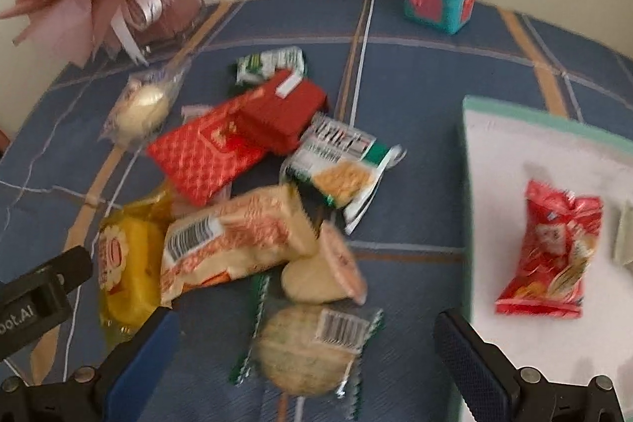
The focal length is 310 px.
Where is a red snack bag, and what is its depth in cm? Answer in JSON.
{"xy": [548, 252], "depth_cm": 13.1}
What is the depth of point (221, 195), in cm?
20.1
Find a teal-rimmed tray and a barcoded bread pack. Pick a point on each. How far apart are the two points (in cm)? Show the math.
Teal-rimmed tray: at (473, 257), depth ~ 14.4 cm
Barcoded bread pack: at (234, 247), depth ~ 16.7 cm
Gap across the image ~ 12.8 cm
Depth gap = 16.7 - 14.4 = 2.3 cm
Distance = sqrt(gap across the image**2 + depth gap**2) = sqrt(12.8**2 + 2.3**2) = 13.0 cm
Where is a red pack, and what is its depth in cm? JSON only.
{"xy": [209, 147], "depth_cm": 19.6}
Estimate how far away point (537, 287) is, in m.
0.129
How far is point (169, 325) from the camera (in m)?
0.093
